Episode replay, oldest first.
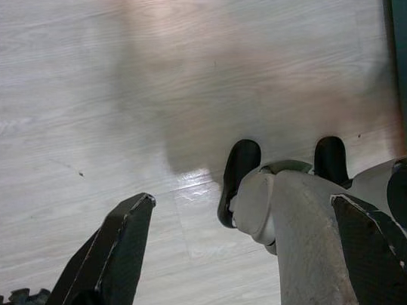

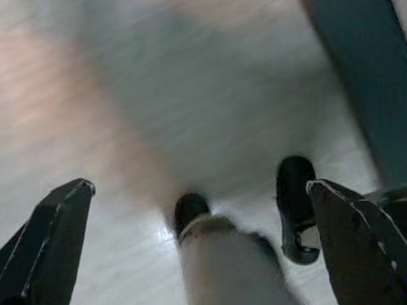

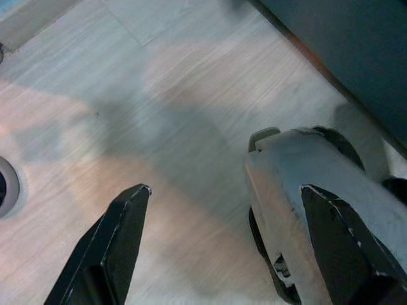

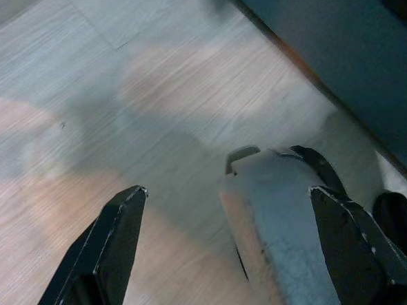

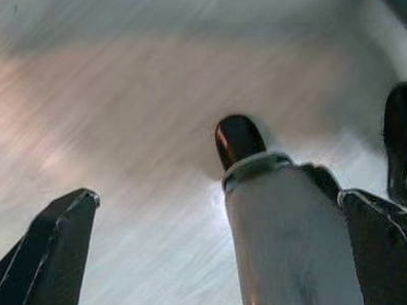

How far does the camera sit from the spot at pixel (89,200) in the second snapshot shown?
109 millimeters
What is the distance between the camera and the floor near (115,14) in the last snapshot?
603 millimeters
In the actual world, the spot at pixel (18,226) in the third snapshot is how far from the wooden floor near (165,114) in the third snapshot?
339 millimeters
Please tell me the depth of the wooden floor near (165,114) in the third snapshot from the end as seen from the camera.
523 millimeters
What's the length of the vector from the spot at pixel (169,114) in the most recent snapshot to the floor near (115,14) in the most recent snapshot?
166 millimeters
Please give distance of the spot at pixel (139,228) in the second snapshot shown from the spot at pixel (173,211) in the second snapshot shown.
65 millimeters
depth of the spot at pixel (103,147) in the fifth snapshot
621 millimeters
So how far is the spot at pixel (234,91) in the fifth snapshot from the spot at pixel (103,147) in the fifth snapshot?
211 millimeters
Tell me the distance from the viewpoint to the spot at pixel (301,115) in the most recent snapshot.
629 millimeters
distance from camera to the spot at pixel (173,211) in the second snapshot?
645 millimeters
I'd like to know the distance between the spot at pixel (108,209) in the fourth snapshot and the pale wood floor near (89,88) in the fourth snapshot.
489 millimeters
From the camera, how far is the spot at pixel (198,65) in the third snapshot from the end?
546 millimeters
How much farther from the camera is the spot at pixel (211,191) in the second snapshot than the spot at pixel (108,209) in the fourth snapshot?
568 millimeters
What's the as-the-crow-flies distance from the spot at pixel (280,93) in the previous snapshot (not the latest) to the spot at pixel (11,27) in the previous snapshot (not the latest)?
523 millimeters
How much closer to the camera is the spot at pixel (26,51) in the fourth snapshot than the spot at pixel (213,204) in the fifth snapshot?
120 millimeters
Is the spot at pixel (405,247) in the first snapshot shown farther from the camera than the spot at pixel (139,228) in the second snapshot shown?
no
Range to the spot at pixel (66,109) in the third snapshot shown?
518 millimeters
